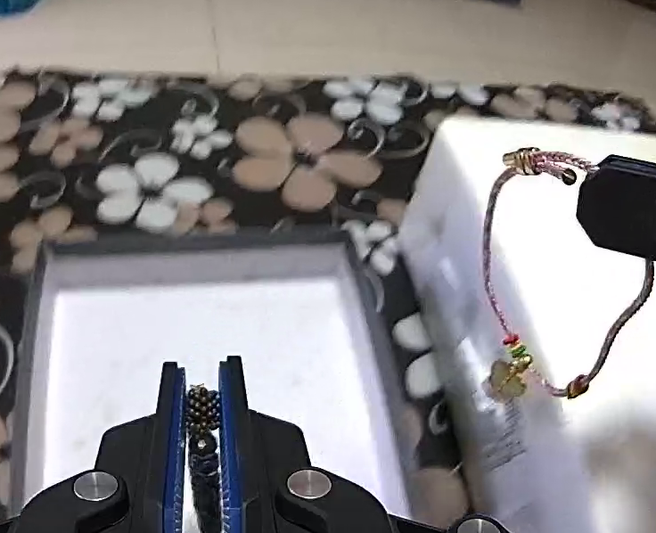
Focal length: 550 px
Say the depth of the surface at (460, 383). Report lengths in meters. Round it. -> 0.27 m
Find the distance between the surface at (201, 131) and the camera. Report lengths in meters. Round it. -> 0.38 m
Not the pixel distance, the real one: how far is the surface at (460, 383) from the surface at (394, 406)? Report lengths in meters. Round it. -> 0.05 m
camera to the surface at (394, 406) distance pls
Report lengths in meters. Round it. -> 0.24 m
How far is it from the surface at (240, 217) over to the surface at (561, 129)? Report lengths in meters. Round it. -> 0.21 m
Is the distance from the camera to the surface at (240, 217) smaller than the distance from the camera to the surface at (254, 114)? Answer yes or no. -> yes
